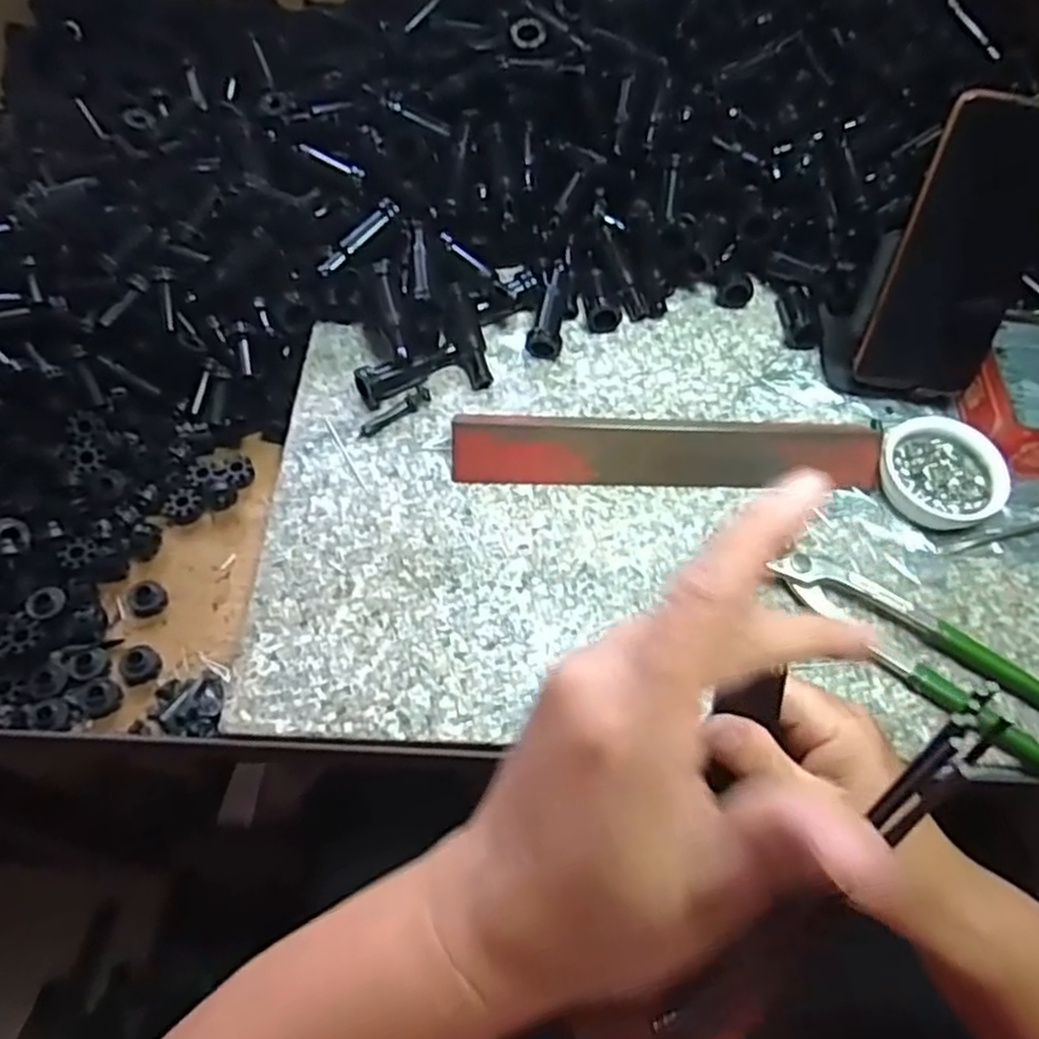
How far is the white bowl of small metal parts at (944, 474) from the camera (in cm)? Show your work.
Opposite edges: (879, 474), (1011, 474)
Real size ≈ 8.1 cm
Apparent size = 1011 - 879 = 132 px
Focal length ≈ 770 px
Distance = focal length · real size / apparent size = 770 · 8.1 / 132 = 47.2 cm
